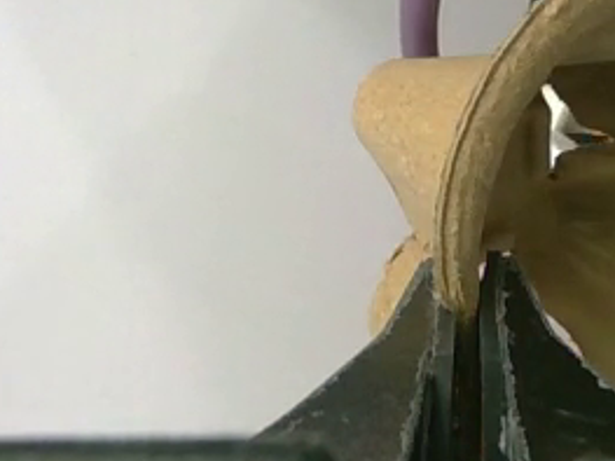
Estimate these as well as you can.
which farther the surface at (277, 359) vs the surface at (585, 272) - the surface at (277, 359)
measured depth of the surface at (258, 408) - 77 cm
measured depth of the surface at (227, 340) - 76 cm
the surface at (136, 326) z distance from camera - 74 cm
